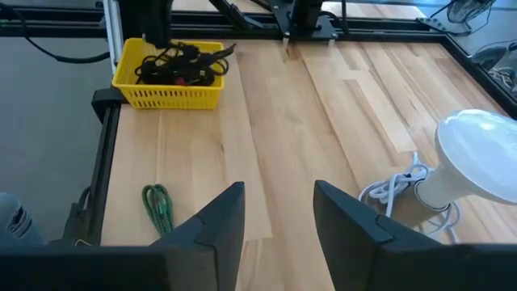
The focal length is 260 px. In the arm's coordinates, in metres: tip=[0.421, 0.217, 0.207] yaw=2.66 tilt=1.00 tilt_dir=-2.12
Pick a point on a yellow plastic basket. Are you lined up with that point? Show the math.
Yellow plastic basket: at (146, 96)
Spot straight below the gripper: (247, 284)
Error right in the picture ≈ -0.156 m
Error up in the picture ≈ 0.236 m
Picture right, in the arm's axes = (cos(yaw), sin(yaw)) = (cos(2.66), sin(2.66)) = (-0.886, 0.463)
Picture up, in the arm's axes = (-sin(yaw), cos(yaw)) = (-0.463, -0.886)
Move = error right × picture right + error up × picture up = -0.156 × (-0.886, 0.463) + 0.236 × (-0.463, -0.886) = (0.029, -0.281) m
Goal = tip + move = (0.421, 0.217) + (0.029, -0.281) = (0.450, -0.064) m
Length of the move = √(0.029² + (-0.281)²) = 0.282 m
Lined up (within 0.02 m)? 0.282 ≥ 0.02, so no
